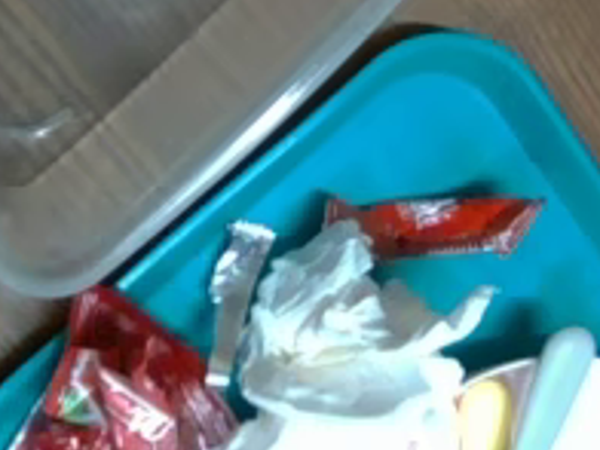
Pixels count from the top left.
Q: Need depth of the spot at pixel x=206, y=203 from the camera. Give it in meters. No need to be exact. Answer in JSON.
A: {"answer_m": 0.35}
Q: Calculate the distance from the spot at pixel x=494, y=338 to the spot at pixel x=206, y=203. Give it in meters. No need to be exact. Answer in JSON.
A: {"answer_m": 0.13}
Q: How far away does the spot at pixel x=133, y=326 sit from the point where this was shot (meters)? No need to be exact. Answer in JSON.
A: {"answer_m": 0.33}
Q: In this picture, how far from the camera is the spot at pixel x=289, y=347 (meters)? No need to be exact. Answer in JSON.
A: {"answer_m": 0.34}
Q: For the spot at pixel x=142, y=93 and the spot at pixel x=494, y=338, which is farther from the camera? Answer in JSON.
A: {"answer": "spot at pixel x=494, y=338"}
Q: The spot at pixel x=7, y=179 closer than 0.2 m to the lens? Answer in JSON.
A: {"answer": false}
